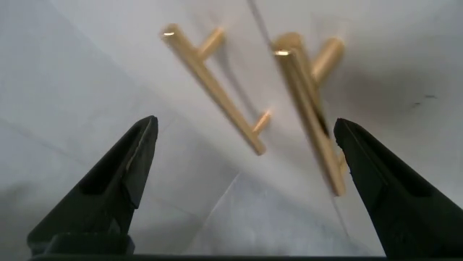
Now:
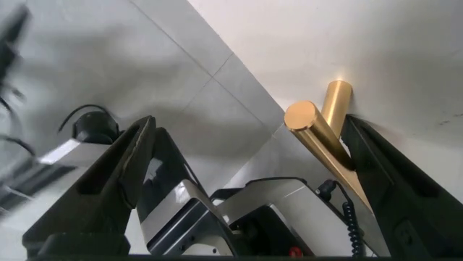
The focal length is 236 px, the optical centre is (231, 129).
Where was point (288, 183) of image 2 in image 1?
out of view
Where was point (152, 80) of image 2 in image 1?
[30, 211]
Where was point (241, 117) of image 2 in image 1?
[160, 221]
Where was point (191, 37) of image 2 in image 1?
[82, 154]
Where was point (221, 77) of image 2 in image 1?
hidden
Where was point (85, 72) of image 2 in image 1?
out of view
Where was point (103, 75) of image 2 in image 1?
out of view
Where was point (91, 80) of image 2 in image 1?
out of view
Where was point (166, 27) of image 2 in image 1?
[46, 150]
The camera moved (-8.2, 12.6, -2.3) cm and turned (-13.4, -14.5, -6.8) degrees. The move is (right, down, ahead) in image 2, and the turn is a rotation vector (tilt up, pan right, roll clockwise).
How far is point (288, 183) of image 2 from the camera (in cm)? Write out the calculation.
Same point in image 1: out of view, so can't triangulate
Depth by eye ≈ 57.9 cm
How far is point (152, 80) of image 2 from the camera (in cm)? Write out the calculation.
Same point in image 1: (30, 211)
Lens distortion: small
With the camera's turn undone = (30, 211) rotated by (13.4, 14.5, 6.8) degrees = (118, 129)
Parallax in y = 129 − 80 = 49 px
Pixels from centre = 129 − 129 = 0 px
Depth = (focal length × move down − pixels from centre × move ahead) / parallax = (236 × 12.6 − 0 × (-2.3)) / 49 = (2973.6 − 0) / 49 = 2973.6 / 49 = 60.7 cm
